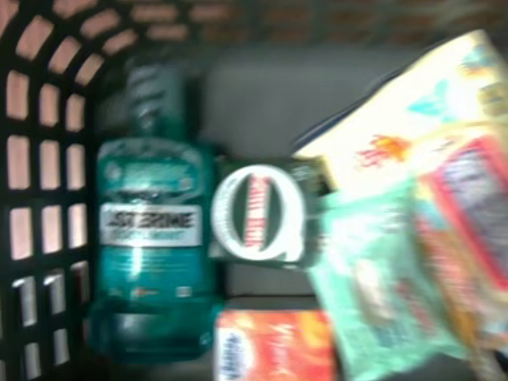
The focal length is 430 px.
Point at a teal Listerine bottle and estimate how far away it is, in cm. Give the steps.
Position in the image: (155, 305)
Edge pixels: (155, 65), (155, 361)
Size in the image = 361 - 65 = 296 px
Real size ≈ 18.0 cm
Distance from the camera = focal length * real size / size in the image = 430 * 18.0 / 296 = 26.1 cm
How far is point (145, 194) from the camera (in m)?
0.251
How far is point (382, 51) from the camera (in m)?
0.274
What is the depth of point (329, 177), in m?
0.280
